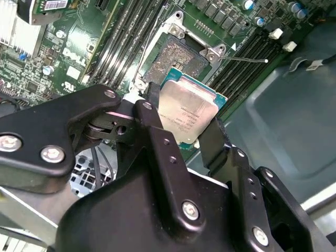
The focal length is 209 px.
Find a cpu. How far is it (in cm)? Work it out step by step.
Pixel: (188, 111)
Opposite edges: (159, 94), (208, 124)
Apparent size = sqrt((208 - 159)^2 + (124 - 94)^2) = 57 px
True size: about 4.2 cm
Distance = focal length * true size / apparent size = 209 * 4.2 / 57 = 15.4 cm
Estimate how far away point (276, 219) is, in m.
0.096
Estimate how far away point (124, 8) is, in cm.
19.9
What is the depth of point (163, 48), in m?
0.219
